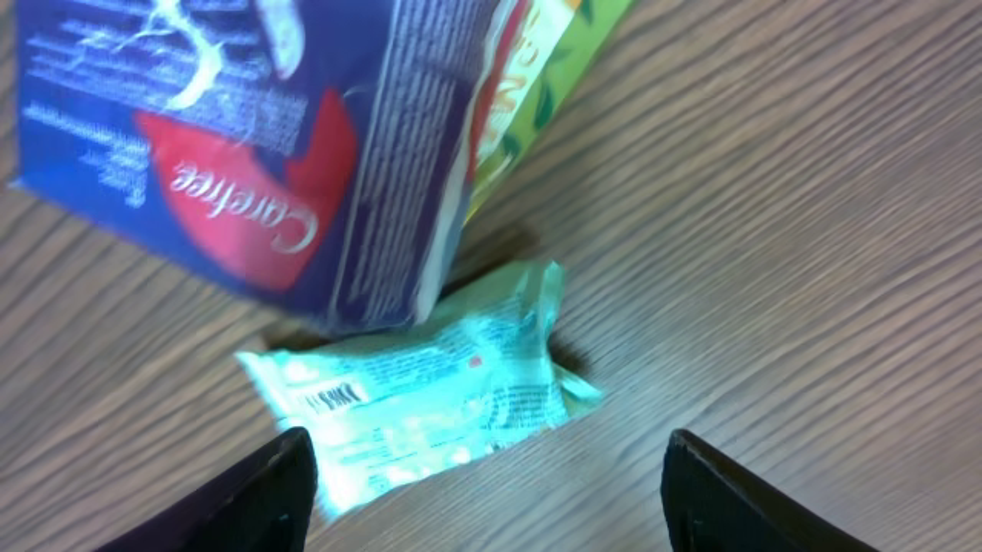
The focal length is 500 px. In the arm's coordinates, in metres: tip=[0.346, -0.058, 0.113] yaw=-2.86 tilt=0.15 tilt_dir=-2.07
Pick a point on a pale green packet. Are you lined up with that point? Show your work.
Pale green packet: at (410, 400)
Going straight down, the gripper lands at: (458, 268)
Gap right in the picture ~ -0.021 m
Gap up in the picture ~ -0.050 m
Picture right, in the arm's axes = (cos(yaw), sin(yaw)) = (cos(-2.86), sin(-2.86)) = (-0.961, -0.278)
Picture up, in the arm's axes = (-sin(yaw), cos(yaw)) = (0.278, -0.961)
Move = gap right * picture right + gap up * picture up = -0.021 * (-0.961, -0.278) + (-0.050) * (0.278, -0.961) = (0.006, 0.054) m
Goal = tip + move = (0.346, -0.058) + (0.006, 0.054) = (0.352, -0.004) m
Distance to move = sqrt(0.006**2 + 0.054**2) = 0.054 m
Lined up (within 0.02 m)? 0.054 >= 0.02, so no
